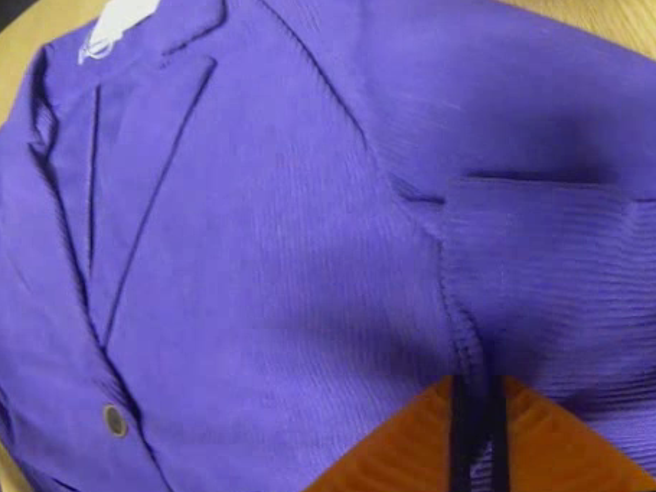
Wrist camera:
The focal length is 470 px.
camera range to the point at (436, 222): 6.9 in
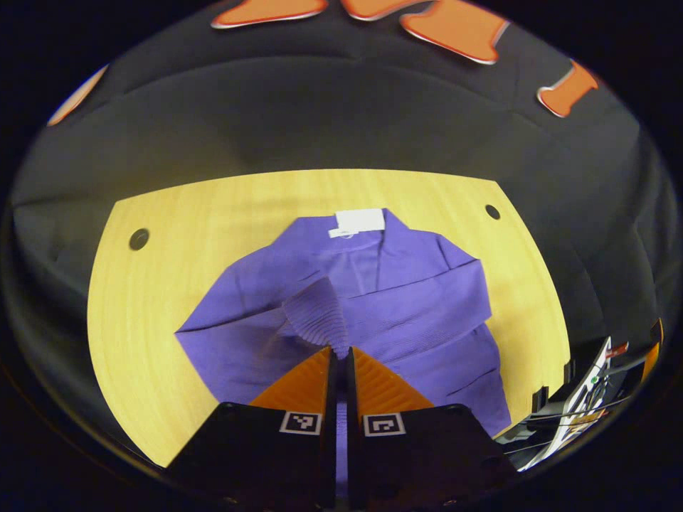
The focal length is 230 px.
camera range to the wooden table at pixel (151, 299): 12.2 in
